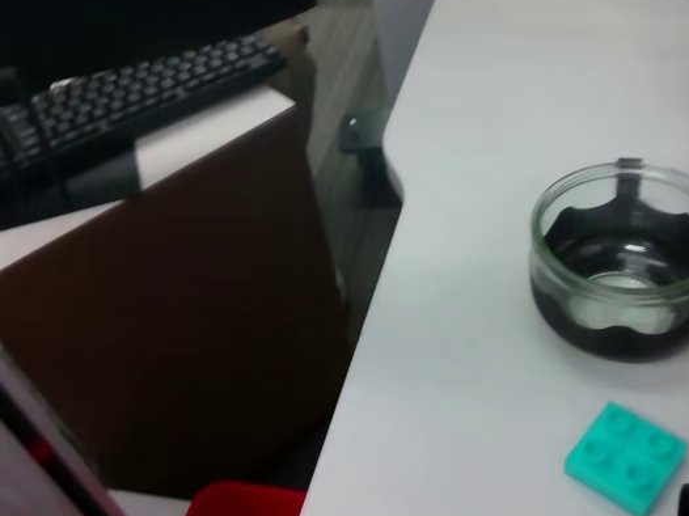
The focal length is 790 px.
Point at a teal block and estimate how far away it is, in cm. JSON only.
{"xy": [628, 459], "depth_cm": 27.4}
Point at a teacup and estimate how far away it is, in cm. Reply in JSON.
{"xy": [632, 259], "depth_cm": 34.2}
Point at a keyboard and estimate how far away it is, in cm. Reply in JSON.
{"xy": [132, 92], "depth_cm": 82.5}
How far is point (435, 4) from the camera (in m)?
0.52
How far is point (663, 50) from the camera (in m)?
0.46
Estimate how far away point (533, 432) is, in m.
0.29
